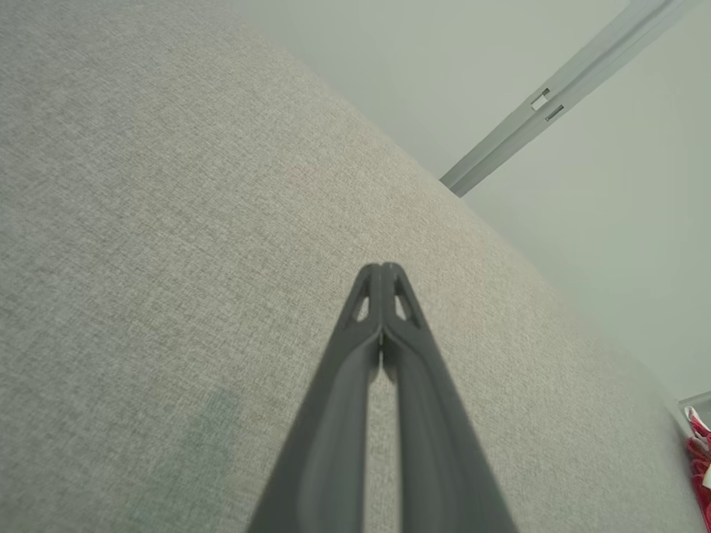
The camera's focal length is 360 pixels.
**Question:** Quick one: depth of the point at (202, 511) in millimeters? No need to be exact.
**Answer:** 124 millimetres.

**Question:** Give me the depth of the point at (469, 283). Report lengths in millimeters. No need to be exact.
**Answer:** 297 millimetres.

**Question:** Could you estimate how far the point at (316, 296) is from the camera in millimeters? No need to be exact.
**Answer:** 194 millimetres.

